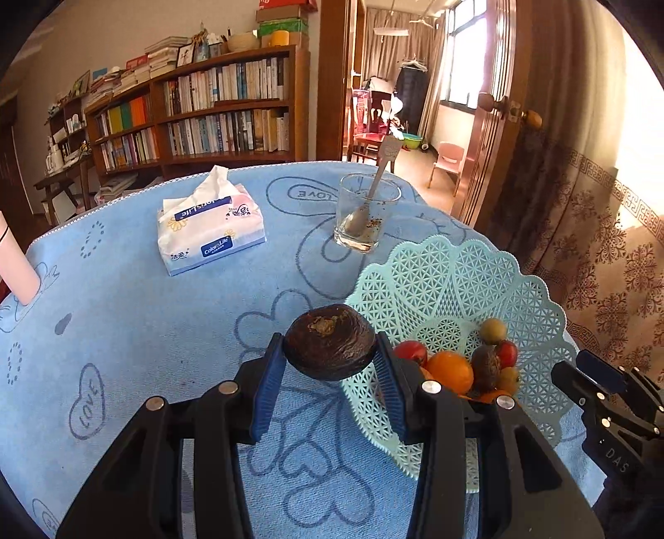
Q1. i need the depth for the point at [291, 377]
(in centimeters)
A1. roughly 18.7 centimeters

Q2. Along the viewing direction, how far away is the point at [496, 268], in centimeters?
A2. roughly 21.5 centimeters

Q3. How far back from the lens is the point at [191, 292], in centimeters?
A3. roughly 23.8 centimeters

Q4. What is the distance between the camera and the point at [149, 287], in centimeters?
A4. roughly 23.7 centimeters

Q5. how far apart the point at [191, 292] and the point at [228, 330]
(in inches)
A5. roughly 2.7 inches

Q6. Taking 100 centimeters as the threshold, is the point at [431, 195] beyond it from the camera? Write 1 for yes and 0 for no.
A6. 1

